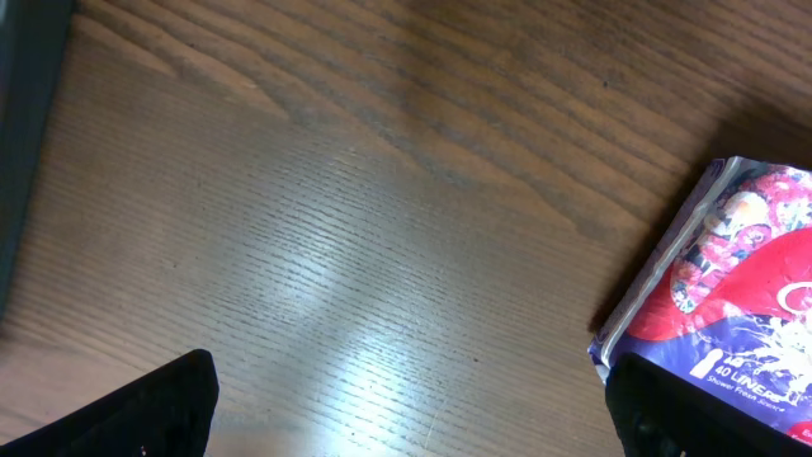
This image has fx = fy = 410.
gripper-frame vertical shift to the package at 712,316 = Down by 39 millimeters.
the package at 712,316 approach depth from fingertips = 72 millimeters.
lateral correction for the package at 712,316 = Right by 132 millimeters.
